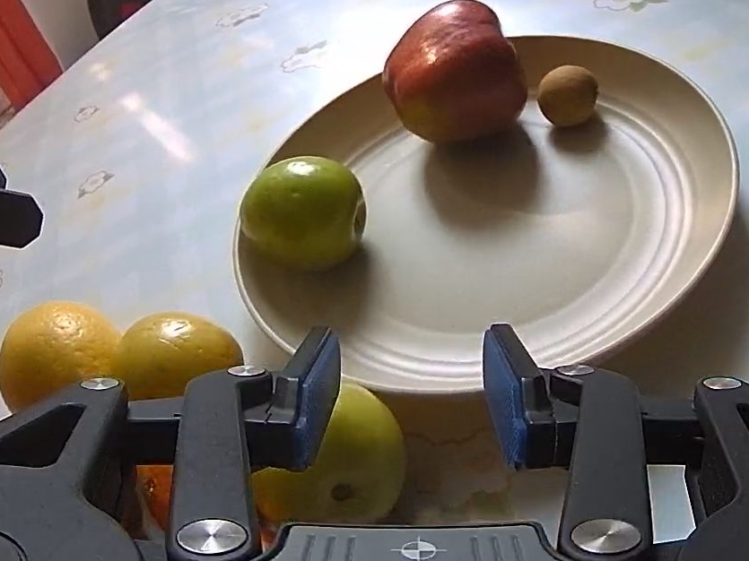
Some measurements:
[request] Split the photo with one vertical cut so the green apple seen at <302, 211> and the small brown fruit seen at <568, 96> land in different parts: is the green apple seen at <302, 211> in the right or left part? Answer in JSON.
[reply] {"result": "left"}
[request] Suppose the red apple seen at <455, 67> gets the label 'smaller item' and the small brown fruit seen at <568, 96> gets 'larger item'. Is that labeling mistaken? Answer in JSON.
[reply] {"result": "yes"}
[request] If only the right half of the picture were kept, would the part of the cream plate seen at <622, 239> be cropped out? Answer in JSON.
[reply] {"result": "no"}
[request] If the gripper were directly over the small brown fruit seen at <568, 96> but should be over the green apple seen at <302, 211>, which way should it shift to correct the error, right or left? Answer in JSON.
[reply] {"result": "left"}
